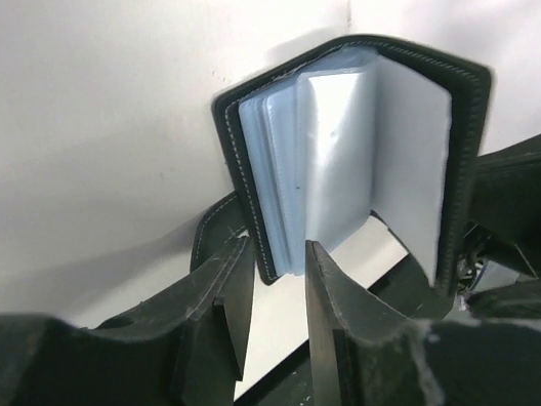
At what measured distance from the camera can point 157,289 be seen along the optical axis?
0.528ft

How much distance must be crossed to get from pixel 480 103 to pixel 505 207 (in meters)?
0.094

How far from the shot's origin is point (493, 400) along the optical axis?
29 millimetres

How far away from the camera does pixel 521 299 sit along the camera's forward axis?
133 mm

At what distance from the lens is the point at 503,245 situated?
0.412 metres

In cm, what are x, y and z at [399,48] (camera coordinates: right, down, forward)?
(5.2, -6.2, 15.9)

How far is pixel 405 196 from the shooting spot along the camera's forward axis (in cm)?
18.2

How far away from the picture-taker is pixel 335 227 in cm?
20.2

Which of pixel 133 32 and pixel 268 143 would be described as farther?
pixel 268 143

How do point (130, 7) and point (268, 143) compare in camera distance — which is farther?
point (268, 143)

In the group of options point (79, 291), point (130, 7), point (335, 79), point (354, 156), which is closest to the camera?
point (130, 7)

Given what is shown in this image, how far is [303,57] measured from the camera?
0.547 feet

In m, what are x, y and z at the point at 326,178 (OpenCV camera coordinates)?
(0.025, -0.011, 0.179)

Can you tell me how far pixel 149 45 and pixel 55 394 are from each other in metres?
0.111

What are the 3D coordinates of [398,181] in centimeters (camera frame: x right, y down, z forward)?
(5.9, -1.0, 18.4)

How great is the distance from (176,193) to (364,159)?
9.0cm

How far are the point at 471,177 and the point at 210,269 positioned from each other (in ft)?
0.333

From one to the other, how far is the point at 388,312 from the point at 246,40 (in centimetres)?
11.1

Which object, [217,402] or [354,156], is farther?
[354,156]

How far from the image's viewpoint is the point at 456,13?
0.240m

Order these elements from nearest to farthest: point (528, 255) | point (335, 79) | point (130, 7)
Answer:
point (130, 7) → point (335, 79) → point (528, 255)

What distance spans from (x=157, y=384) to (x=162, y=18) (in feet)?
0.354

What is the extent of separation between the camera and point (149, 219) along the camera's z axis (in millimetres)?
147
